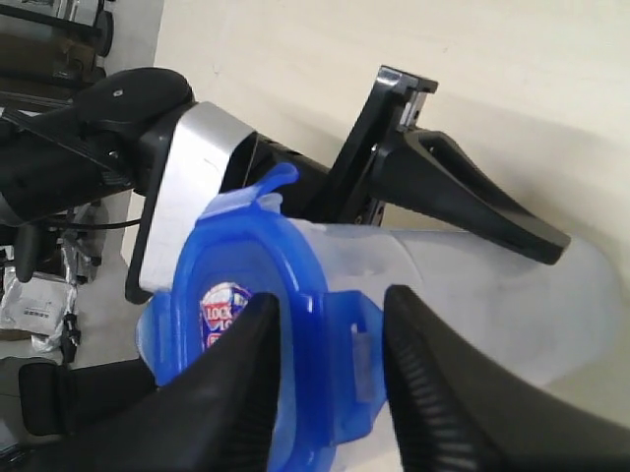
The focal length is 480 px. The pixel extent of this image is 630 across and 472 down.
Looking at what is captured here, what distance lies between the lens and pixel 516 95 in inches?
9.31

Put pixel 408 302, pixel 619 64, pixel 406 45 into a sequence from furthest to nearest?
1. pixel 406 45
2. pixel 619 64
3. pixel 408 302

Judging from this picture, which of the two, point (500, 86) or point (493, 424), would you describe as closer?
point (493, 424)

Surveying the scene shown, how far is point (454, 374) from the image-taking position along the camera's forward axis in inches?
3.02

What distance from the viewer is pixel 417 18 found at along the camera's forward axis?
0.280 m

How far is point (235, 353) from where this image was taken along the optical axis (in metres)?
0.086

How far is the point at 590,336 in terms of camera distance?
0.677 ft

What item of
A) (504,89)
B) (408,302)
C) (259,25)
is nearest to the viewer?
(408,302)

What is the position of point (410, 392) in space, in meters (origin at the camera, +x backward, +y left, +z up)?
(-0.091, -0.018, -0.033)

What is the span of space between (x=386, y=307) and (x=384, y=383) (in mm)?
21

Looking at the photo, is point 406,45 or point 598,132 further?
point 406,45

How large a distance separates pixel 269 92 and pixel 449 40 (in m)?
0.174

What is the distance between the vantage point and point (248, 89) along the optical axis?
0.425 m

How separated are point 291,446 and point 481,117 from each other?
7.72 inches

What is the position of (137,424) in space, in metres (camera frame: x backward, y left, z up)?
(-0.063, 0.023, -0.027)

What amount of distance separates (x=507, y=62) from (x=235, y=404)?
0.225 m

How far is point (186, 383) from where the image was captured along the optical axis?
7.6 centimetres

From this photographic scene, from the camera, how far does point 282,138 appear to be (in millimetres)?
388

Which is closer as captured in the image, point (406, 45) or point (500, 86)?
point (500, 86)

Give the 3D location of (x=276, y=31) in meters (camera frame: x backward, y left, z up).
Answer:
(-0.389, 0.030, 0.147)

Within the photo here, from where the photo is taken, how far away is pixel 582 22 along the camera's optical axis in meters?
0.213

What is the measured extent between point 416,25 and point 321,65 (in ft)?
0.280

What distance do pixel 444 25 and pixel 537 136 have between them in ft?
0.275
